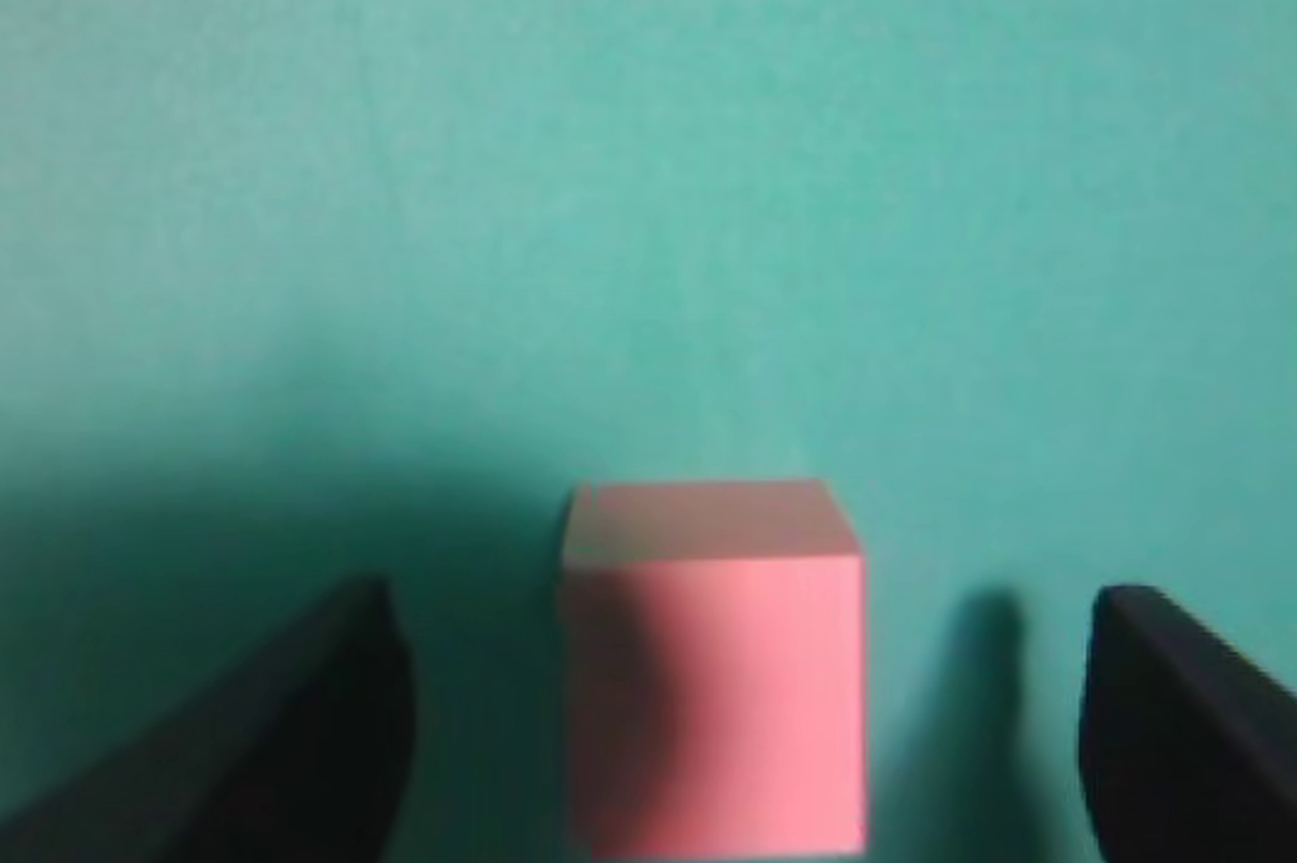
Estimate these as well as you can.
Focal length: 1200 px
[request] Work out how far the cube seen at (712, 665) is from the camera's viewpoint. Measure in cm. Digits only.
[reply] 11.9
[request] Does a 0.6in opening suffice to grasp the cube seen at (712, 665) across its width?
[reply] No.
